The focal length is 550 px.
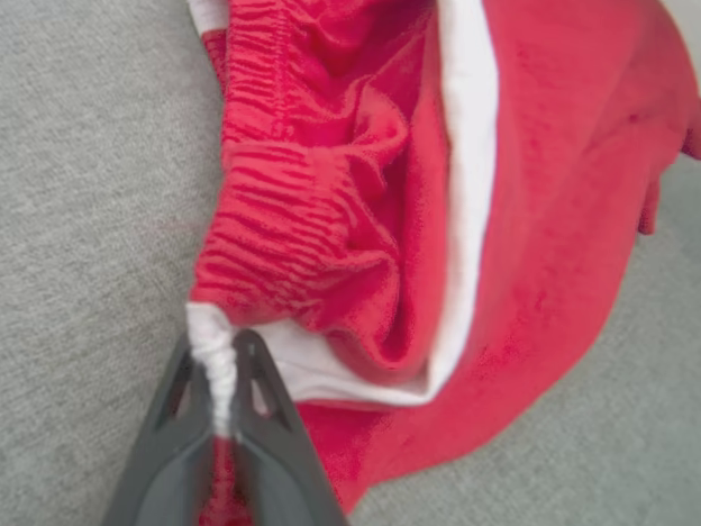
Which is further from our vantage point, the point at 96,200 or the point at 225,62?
the point at 225,62

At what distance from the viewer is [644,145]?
0.678 feet

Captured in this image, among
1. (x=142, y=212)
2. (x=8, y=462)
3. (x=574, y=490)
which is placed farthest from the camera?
(x=574, y=490)

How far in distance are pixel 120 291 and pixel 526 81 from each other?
0.406ft

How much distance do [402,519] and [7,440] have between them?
8.8cm

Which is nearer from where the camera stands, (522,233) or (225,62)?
(522,233)

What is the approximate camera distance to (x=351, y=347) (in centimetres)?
10.7

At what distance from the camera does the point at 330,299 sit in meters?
0.11

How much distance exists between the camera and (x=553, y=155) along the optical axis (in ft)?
0.54

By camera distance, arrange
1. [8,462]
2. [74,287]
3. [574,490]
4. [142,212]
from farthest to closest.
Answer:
[574,490]
[142,212]
[74,287]
[8,462]

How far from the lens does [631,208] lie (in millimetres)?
196

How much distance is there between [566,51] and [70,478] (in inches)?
6.92

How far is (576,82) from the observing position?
0.583 feet

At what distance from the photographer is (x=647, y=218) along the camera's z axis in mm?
229

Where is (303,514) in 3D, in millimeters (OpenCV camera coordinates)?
(-5, 30, 64)

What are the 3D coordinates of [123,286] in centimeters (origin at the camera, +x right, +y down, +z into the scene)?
(-5.2, 0.5, 12.1)

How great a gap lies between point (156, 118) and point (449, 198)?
0.09 m

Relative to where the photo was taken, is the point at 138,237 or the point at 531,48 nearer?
the point at 138,237

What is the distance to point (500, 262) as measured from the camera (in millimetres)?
129

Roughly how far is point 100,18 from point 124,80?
0.03 meters

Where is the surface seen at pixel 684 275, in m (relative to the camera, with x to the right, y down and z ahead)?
(0.129, 0.006, 0.243)

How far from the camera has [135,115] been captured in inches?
6.02

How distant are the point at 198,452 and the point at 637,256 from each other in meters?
0.21
